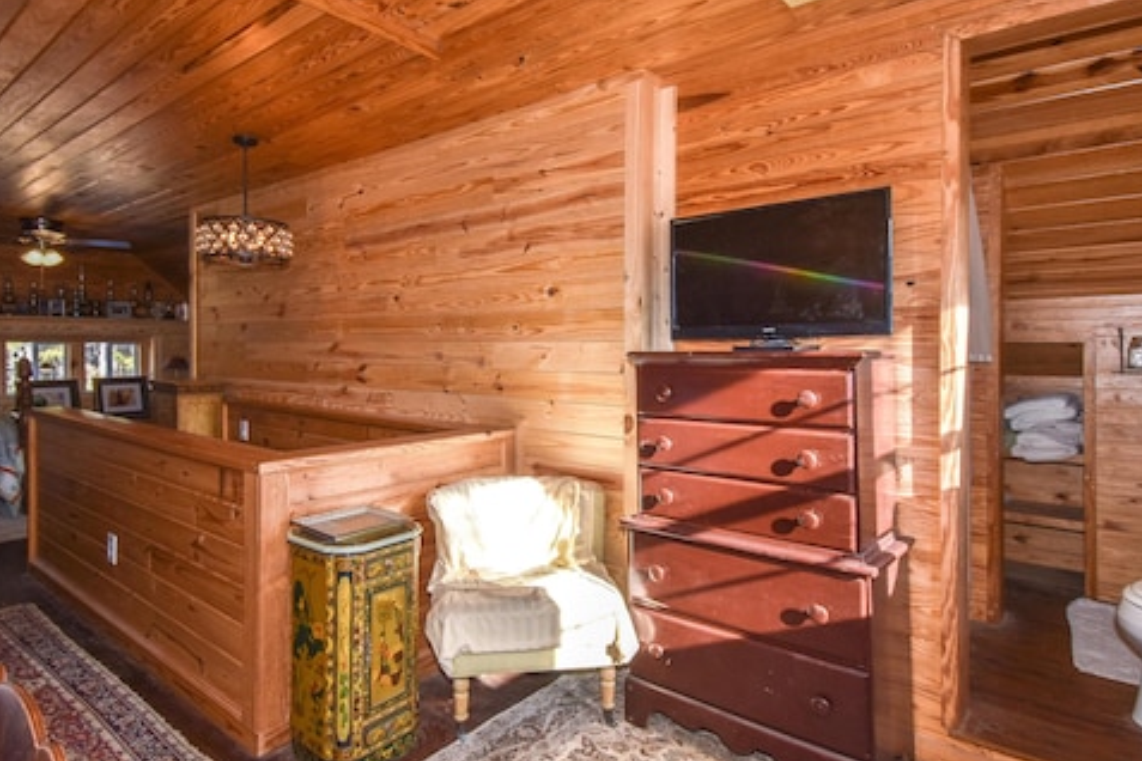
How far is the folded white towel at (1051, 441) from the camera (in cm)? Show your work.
Endpoints: (1011, 451), (1081, 436)
Physical span ~ 39.9 cm
Span in the image = sqrt((1081 - 1011)**2 + (451 - 436)**2) = 72 px
Focal length ~ 690 px
Depth = focal length * physical span / span in the image = 690 * 39.9 / 72 = 382.4 cm
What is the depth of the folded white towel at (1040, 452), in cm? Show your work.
Endpoints: (1009, 452), (1079, 453)
Physical span ~ 39.6 cm
Span in the image = sqrt((1079 - 1009)**2 + (453 - 452)**2) = 70 px
Depth = focal length * physical span / span in the image = 690 * 39.6 / 70 = 390.3 cm
